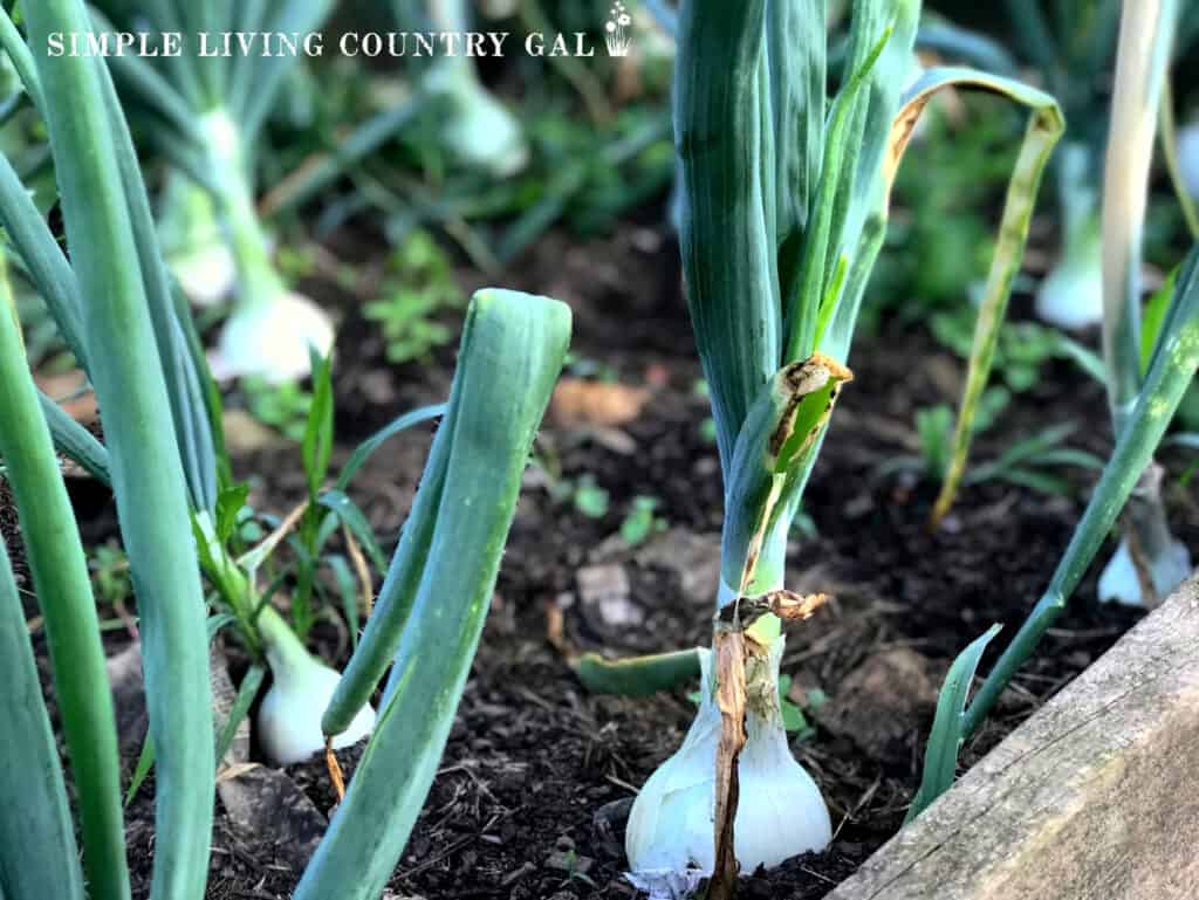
width of the onion neck near column 282, row 644 in scene (cm) ... 1.5
the onion neck near column 282, row 644 camera distance (cm) ... 92.7
the white onion bulb near column 272, row 339 measured length (cm) ... 7.4
the long green leaf near column 1007, row 229 vs the curved green leaf near column 950, row 726 closest ... curved green leaf
the white onion bulb near column 272, row 339 depth estimate (cm) ... 131.0
